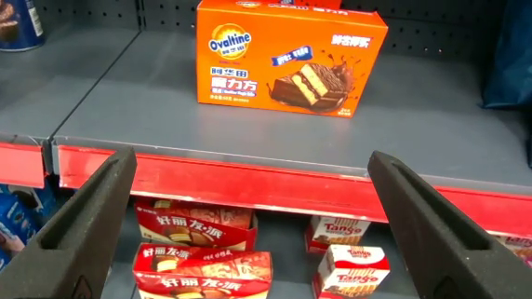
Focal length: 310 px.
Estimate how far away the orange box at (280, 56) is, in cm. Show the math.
True size ~ 17.5 cm
Opposite edges: (197, 47), (372, 66)
Size in the image = sqrt((372 - 197)**2 + (66 - 47)**2) = 176 px
Distance = focal length * true size / size in the image = 310 * 17.5 / 176 = 30.8 cm
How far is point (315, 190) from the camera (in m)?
0.283
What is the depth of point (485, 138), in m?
0.331
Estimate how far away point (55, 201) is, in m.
0.675
